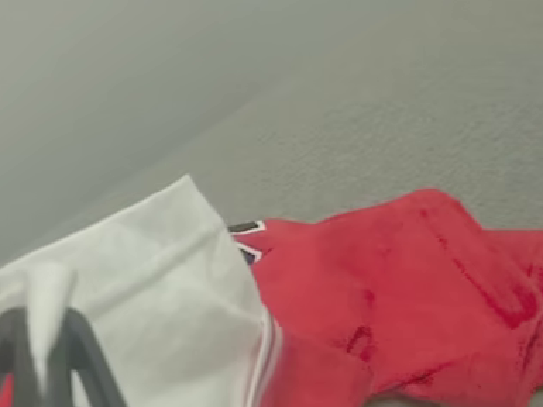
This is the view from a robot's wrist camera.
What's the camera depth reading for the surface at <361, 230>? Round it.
34 centimeters
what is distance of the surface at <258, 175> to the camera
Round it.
46 centimeters
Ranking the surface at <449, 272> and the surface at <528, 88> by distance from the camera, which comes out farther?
The surface at <528, 88>
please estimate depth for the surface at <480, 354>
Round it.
28 centimeters
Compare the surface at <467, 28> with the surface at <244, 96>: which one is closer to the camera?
The surface at <467, 28>
